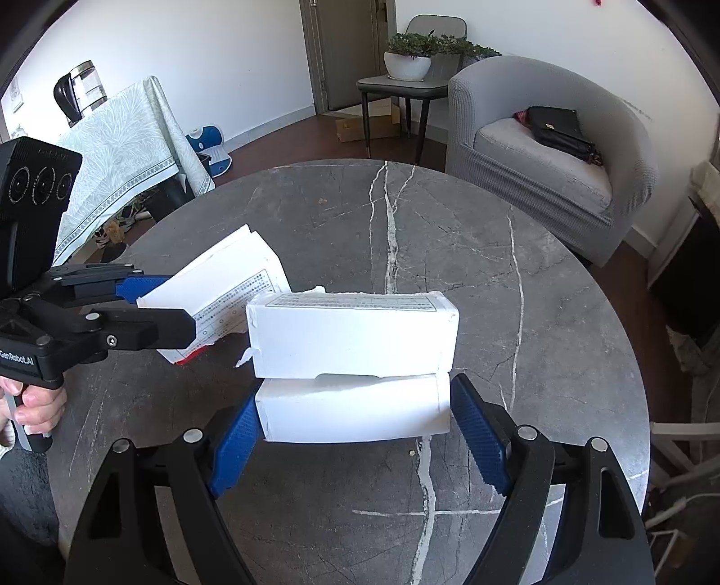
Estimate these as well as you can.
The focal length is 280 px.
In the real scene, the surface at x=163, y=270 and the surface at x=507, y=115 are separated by 47 inches, point to point.
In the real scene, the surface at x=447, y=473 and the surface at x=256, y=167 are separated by 67 inches, point to point.
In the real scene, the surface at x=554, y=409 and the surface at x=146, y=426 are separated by 9 inches, point to point.
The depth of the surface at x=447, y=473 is 4 inches.
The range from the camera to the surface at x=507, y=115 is 31 inches.
